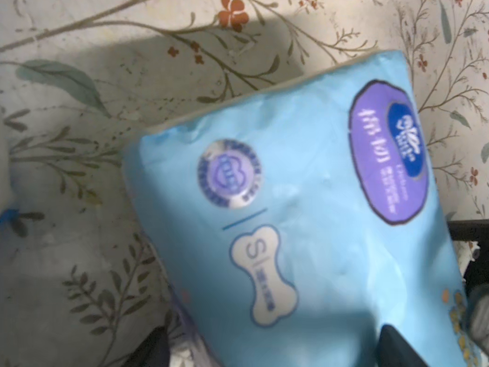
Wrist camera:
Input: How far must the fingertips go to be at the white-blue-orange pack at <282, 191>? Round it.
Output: 5 centimeters
